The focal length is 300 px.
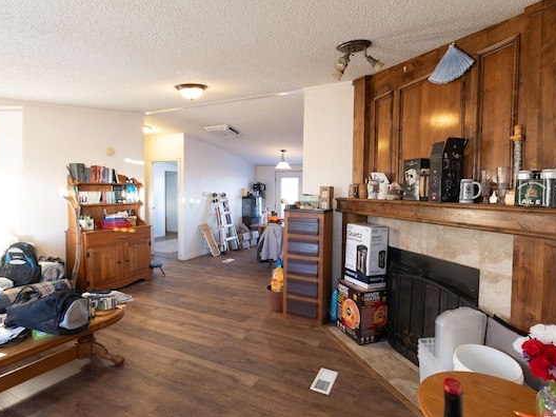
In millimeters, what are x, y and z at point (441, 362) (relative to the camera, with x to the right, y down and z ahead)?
(1070, 1009, 1963)

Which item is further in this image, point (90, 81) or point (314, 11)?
point (90, 81)

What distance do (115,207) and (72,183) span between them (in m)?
0.72

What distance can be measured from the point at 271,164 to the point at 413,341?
757cm

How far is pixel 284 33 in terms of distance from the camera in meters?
2.20

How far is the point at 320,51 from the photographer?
2511mm

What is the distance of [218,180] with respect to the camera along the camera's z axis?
7.34 m

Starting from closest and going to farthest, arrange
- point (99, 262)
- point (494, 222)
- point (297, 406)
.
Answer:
point (494, 222), point (297, 406), point (99, 262)

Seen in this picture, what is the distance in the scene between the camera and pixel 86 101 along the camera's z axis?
13.3 feet

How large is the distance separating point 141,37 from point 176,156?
402 cm

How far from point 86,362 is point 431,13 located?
3.73 m

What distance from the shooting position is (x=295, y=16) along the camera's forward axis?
1969 millimetres

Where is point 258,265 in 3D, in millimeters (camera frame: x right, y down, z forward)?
(-388, 1123, 5821)

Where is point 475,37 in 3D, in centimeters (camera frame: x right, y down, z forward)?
(140, -121, 210)

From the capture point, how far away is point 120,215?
456 cm

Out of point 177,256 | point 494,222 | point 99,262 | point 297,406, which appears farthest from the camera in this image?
point 177,256

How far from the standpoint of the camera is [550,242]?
157 centimetres

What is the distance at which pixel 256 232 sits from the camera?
8.50 meters

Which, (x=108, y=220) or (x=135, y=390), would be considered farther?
(x=108, y=220)

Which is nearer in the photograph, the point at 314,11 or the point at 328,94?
the point at 314,11

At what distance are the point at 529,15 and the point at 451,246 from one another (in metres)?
1.56

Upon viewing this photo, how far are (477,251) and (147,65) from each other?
3.22 m

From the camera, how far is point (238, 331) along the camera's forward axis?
10.2 ft
